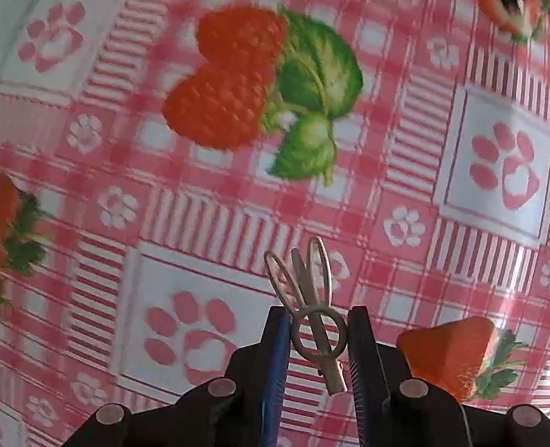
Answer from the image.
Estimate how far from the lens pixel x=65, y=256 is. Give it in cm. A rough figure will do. I'd estimate 16 cm.
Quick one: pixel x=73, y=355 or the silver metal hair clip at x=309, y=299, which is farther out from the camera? The more distant is pixel x=73, y=355.
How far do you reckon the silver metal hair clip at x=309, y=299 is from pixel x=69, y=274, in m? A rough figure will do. I get 0.12 m.
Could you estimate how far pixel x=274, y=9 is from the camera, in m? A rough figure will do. The camera is 0.16 m from pixel x=274, y=9.
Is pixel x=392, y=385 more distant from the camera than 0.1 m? no
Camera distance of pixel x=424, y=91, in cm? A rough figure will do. The depth is 16 cm.
